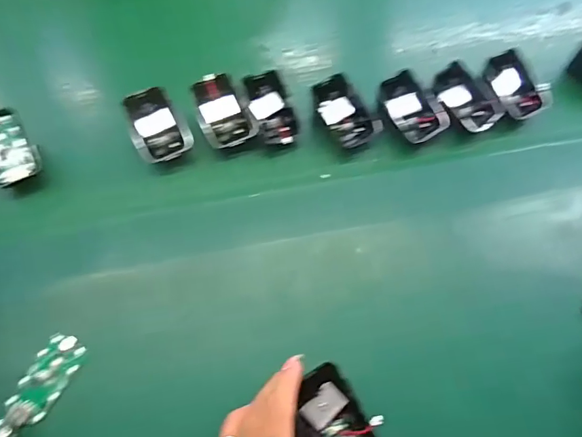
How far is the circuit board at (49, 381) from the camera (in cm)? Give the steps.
Opposite edges: (75, 336), (12, 427)
Actual size ≈ 8.2 cm
Size in the image = sqrt((75 - 12)^2 + (427 - 336)^2) = 111 px
Focal length ≈ 440 px
Distance from the camera = focal length * actual size / size in the image = 440 * 8.2 / 111 = 32.5 cm
